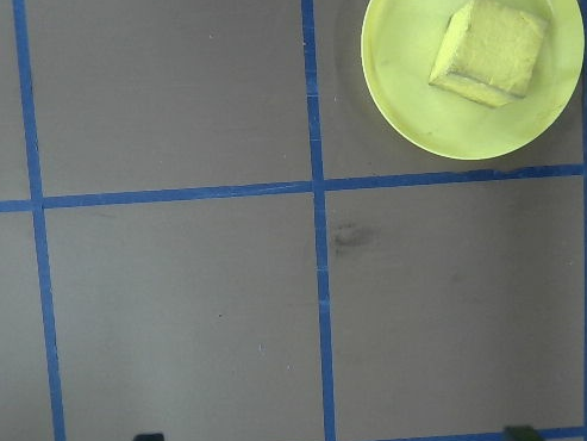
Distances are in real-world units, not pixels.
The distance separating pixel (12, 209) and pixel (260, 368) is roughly 258mm.
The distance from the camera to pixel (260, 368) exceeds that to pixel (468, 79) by 75mm.
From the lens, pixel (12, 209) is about 477mm away.
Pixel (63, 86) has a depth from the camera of 469mm.
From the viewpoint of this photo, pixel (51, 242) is 480mm away.
